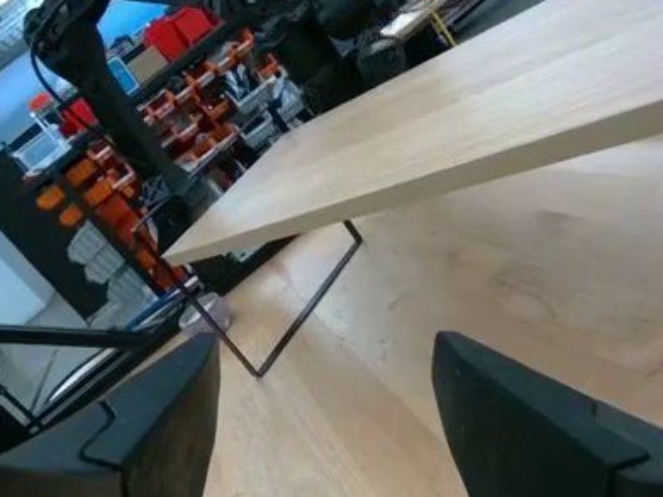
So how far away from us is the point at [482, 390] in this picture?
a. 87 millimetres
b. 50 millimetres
a

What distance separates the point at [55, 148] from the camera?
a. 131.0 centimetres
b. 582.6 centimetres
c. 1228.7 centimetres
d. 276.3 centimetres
d

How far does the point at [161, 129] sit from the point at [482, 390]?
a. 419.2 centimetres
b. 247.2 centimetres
b

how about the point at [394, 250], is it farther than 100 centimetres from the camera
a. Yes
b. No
b

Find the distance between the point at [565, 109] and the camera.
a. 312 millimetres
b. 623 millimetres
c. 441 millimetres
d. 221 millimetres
d

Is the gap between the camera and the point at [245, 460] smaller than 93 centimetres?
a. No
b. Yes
b

